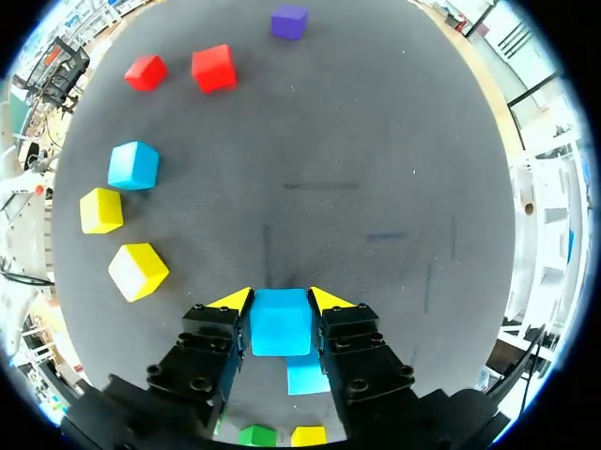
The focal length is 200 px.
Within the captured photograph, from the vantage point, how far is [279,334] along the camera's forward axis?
8.5cm

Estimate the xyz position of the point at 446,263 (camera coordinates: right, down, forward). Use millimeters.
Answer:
(139, 40, 129)

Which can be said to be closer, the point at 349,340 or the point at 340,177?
the point at 349,340

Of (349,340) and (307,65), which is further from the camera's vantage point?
(307,65)

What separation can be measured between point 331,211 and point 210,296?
0.339 feet

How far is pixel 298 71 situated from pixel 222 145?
94mm

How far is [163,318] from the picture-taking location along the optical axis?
0.406ft

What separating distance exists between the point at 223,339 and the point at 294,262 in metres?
0.073

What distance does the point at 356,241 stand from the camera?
0.130 m

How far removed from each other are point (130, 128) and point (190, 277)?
0.154 meters

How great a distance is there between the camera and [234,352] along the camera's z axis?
6.4cm

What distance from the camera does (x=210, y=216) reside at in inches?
5.11

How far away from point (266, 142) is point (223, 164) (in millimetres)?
34

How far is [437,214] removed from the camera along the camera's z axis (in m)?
0.132

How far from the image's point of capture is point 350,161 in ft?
0.437

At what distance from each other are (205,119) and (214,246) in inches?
3.90

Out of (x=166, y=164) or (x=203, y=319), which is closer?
(x=203, y=319)

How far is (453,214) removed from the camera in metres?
0.132

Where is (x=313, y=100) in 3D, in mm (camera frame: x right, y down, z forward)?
(20, -93, 136)

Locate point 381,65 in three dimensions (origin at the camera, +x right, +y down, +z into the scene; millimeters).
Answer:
(96, -157, 140)

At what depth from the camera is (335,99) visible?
5.37 inches
